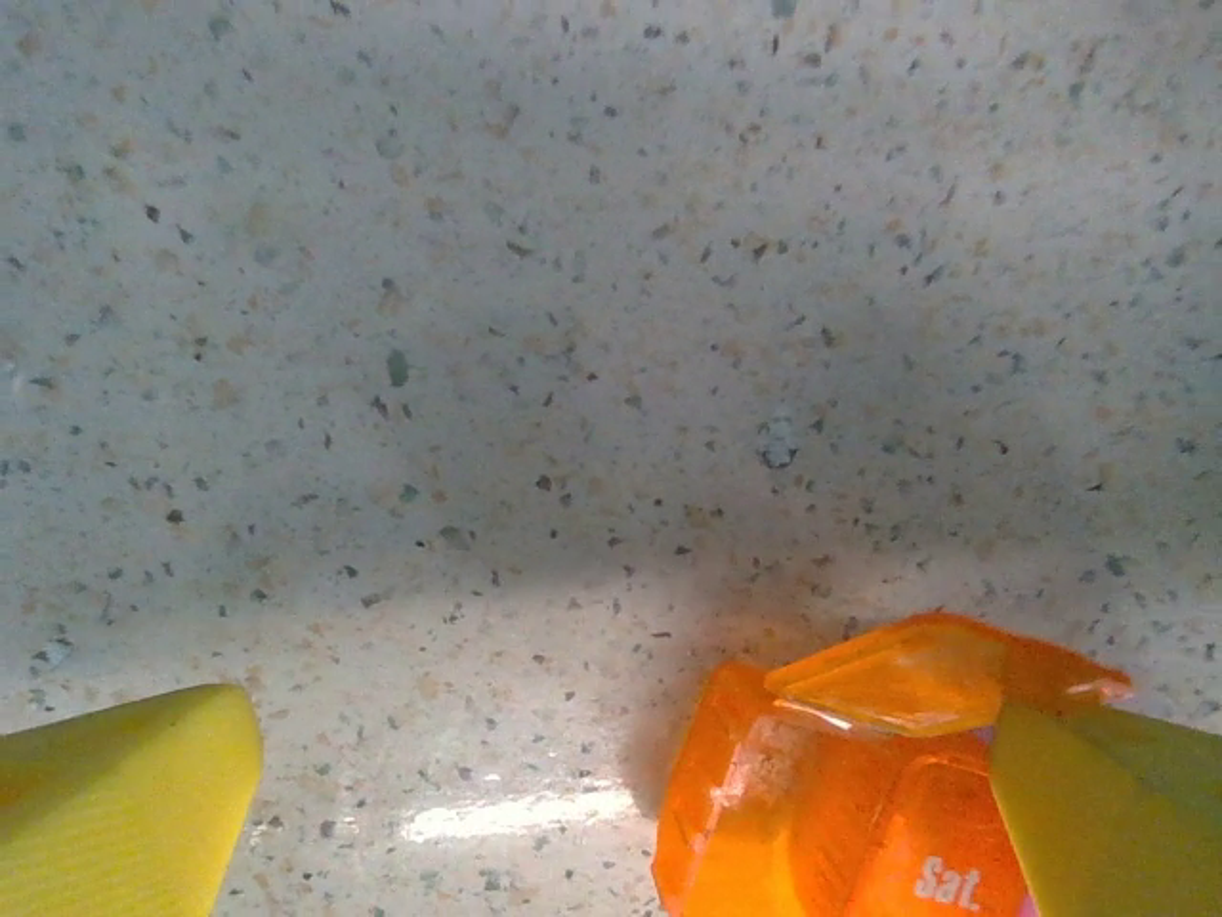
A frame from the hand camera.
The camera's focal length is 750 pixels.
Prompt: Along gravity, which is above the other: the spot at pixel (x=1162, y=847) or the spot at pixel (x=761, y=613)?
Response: It's the spot at pixel (x=1162, y=847).

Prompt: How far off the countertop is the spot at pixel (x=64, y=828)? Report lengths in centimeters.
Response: Its height is 5.5 cm.

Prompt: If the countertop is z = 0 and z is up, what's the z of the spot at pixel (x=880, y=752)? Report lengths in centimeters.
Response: It's 1.8 cm up.

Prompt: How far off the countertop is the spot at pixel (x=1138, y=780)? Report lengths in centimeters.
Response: Its height is 6.6 cm.

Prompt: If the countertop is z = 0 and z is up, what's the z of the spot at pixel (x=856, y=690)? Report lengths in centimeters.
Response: Its height is 2.5 cm.

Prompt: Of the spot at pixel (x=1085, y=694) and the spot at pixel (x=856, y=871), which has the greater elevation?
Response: The spot at pixel (x=1085, y=694) is higher.

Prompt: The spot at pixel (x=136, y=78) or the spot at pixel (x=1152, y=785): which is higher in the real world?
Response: The spot at pixel (x=1152, y=785) is higher.

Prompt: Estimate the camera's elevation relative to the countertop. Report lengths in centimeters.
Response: The camera is at 12.2 cm.

